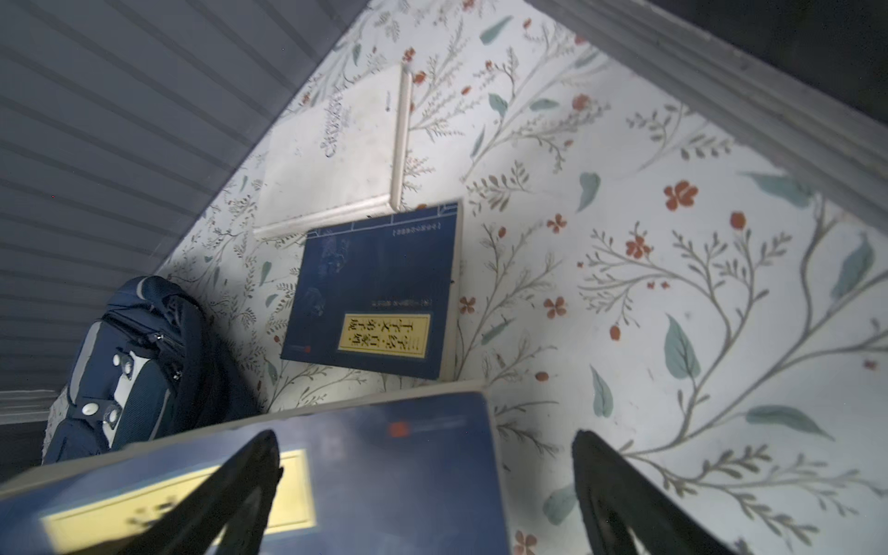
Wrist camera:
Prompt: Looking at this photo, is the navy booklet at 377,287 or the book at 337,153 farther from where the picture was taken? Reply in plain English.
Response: the book

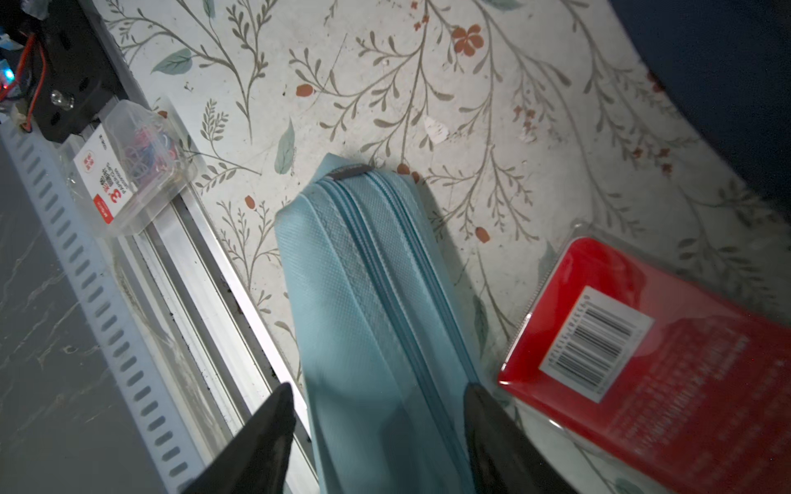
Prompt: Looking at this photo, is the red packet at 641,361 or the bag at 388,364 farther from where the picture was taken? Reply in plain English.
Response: the red packet

